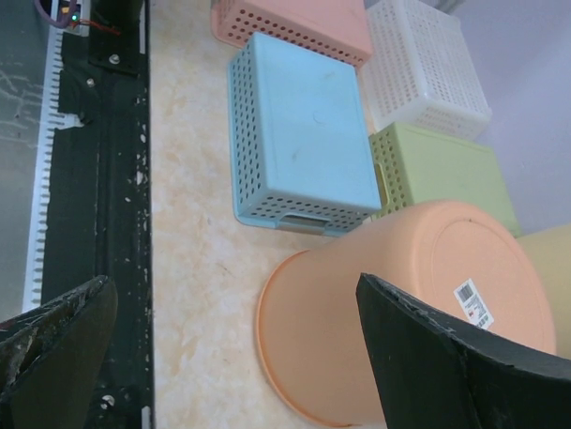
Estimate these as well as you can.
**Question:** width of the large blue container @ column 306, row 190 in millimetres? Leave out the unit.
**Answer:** 209

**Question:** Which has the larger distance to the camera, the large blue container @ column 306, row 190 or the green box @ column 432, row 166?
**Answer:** green box

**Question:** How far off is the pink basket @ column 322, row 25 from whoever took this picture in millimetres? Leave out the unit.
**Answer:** 681

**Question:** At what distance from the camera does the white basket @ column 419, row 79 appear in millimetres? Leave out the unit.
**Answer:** 734

